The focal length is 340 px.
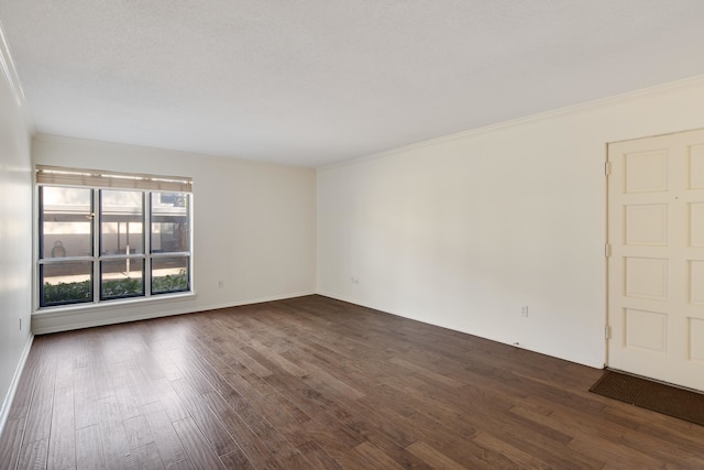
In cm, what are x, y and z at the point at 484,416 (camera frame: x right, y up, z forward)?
(93, -127, 237)

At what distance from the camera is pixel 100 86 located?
2797 millimetres

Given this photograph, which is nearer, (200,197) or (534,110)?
(534,110)

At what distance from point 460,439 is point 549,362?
1.73m

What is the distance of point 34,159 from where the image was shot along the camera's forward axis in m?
4.14

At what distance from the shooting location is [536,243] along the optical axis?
3.59m

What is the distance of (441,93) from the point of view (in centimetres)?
294

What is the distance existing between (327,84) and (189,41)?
3.37 ft

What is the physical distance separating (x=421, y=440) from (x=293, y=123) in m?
3.22

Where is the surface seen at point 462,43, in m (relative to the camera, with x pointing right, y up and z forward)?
(0.70, 1.22, 2.15)

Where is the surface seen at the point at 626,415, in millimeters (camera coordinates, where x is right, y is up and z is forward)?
(1926, -1266, 2371)

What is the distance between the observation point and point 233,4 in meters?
1.78

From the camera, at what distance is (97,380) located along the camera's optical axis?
2.96 meters

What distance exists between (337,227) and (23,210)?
164 inches

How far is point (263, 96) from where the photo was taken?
301cm

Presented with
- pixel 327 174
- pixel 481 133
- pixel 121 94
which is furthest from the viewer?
pixel 327 174

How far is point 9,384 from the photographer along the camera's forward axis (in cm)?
258

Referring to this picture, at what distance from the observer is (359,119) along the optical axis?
3641 millimetres

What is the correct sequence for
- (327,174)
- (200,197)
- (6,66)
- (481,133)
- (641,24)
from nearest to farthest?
1. (641,24)
2. (6,66)
3. (481,133)
4. (200,197)
5. (327,174)

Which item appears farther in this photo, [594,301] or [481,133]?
[481,133]

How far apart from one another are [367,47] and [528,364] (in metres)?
3.12

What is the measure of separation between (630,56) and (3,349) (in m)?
4.89

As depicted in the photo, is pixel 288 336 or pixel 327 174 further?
pixel 327 174
